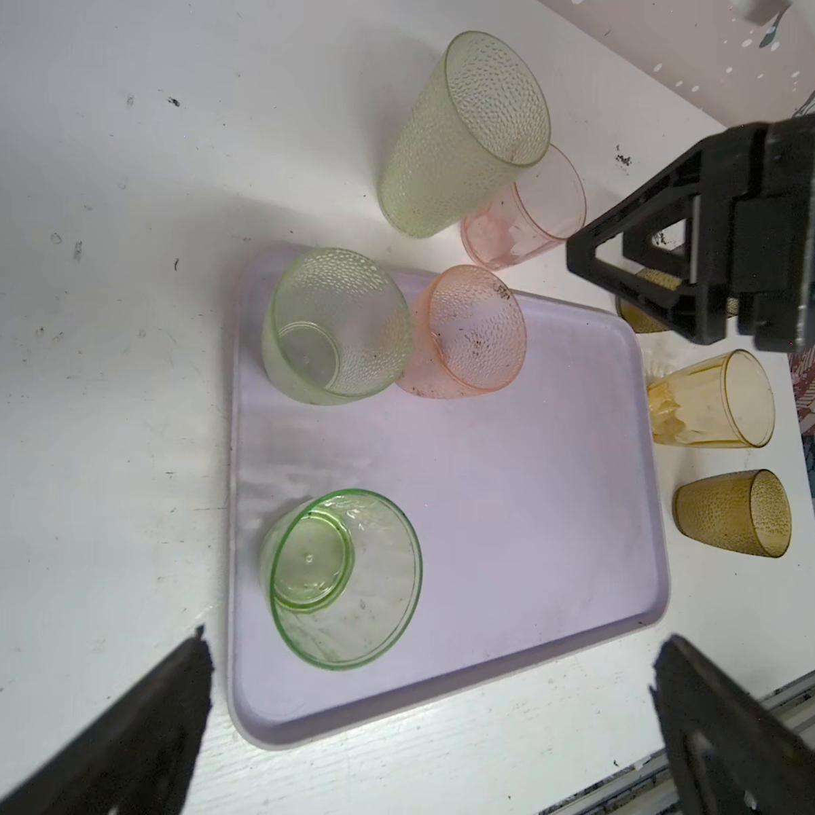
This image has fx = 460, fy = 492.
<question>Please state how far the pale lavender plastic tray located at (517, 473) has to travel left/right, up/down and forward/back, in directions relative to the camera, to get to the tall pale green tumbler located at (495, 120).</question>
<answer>left by 2.6 centimetres; up by 23.2 centimetres; back by 6.1 centimetres</answer>
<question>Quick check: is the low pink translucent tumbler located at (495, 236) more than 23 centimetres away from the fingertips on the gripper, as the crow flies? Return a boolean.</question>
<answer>true</answer>
